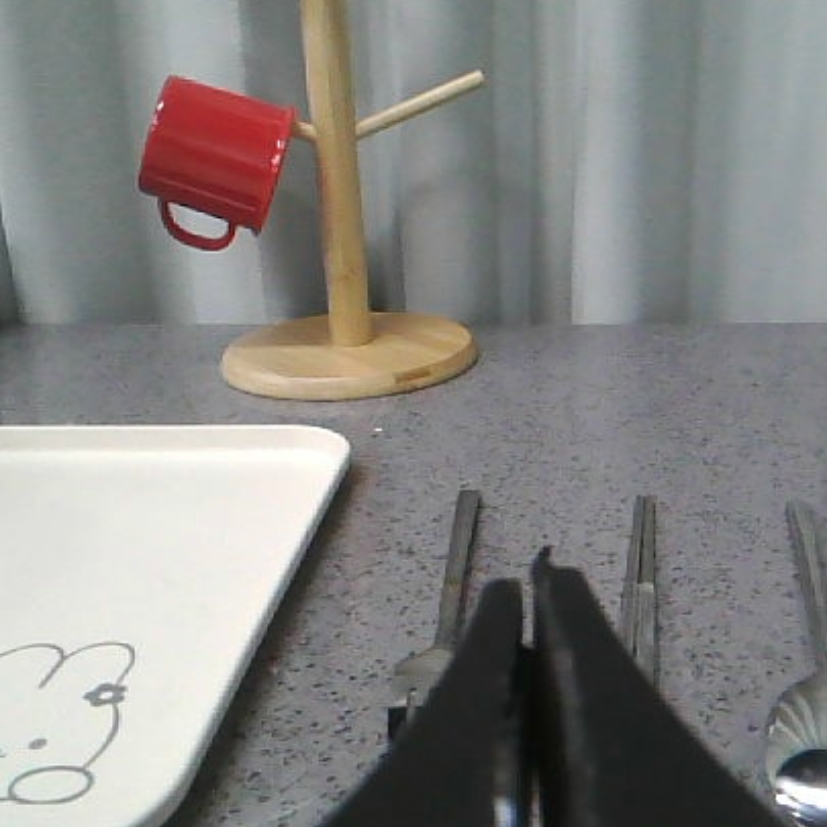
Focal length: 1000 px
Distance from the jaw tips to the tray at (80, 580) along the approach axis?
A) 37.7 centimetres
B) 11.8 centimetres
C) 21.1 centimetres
C) 21.1 centimetres

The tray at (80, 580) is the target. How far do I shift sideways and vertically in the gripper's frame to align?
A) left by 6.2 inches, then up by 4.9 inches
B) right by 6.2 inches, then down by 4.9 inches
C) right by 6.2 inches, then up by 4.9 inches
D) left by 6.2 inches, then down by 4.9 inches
D) left by 6.2 inches, then down by 4.9 inches

